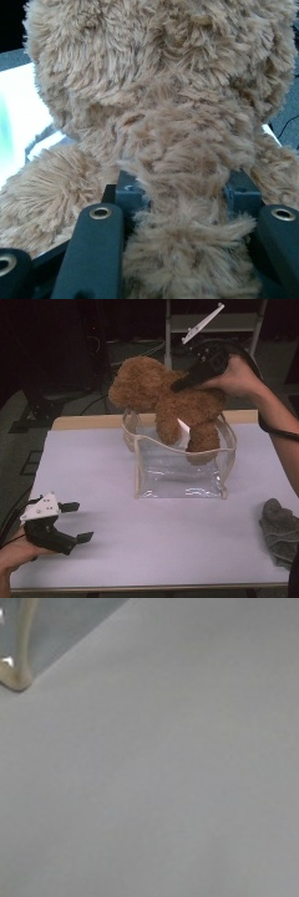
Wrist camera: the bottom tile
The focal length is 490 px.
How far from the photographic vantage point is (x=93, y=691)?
0.843ft

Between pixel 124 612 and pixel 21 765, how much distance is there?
141 millimetres

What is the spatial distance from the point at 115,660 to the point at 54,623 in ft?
0.153

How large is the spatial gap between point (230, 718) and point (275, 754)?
3.0cm

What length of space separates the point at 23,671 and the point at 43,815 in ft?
0.288

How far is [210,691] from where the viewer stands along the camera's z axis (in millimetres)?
272

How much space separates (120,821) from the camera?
203 millimetres

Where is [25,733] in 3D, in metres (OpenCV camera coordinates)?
(-0.059, -0.007, 0.228)

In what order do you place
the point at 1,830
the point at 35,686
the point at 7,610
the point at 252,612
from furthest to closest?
the point at 252,612 → the point at 7,610 → the point at 35,686 → the point at 1,830

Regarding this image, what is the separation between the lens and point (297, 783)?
0.770 feet

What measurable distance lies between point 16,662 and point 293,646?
0.544 ft

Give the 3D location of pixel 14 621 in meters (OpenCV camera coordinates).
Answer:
(-0.080, -0.074, 0.286)

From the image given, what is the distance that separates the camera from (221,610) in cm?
33.0

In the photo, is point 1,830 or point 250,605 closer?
point 1,830

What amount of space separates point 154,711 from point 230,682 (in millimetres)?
52

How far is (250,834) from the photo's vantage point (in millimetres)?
209

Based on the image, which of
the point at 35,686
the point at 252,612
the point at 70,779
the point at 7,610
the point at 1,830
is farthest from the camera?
the point at 252,612

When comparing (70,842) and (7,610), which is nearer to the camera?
(70,842)

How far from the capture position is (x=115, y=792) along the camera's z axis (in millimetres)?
213

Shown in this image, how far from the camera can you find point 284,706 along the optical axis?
272 millimetres

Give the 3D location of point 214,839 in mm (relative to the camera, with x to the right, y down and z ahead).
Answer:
(26, 38, 205)

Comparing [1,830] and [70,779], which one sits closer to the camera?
[1,830]

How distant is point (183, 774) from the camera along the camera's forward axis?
227mm
